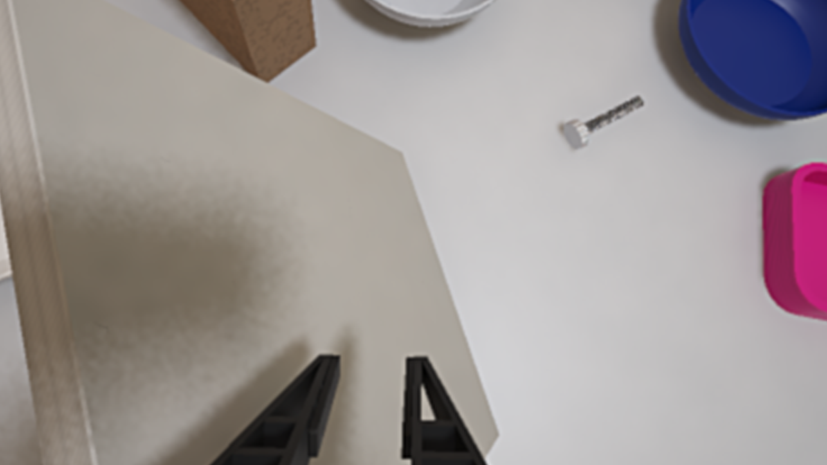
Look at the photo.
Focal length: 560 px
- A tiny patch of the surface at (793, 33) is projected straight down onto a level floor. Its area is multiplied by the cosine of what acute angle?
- 1°
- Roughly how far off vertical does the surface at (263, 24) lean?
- 0°
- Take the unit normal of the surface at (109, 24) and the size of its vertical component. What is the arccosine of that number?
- 63°
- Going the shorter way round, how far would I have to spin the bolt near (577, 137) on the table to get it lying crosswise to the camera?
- 29°
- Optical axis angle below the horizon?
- 77°
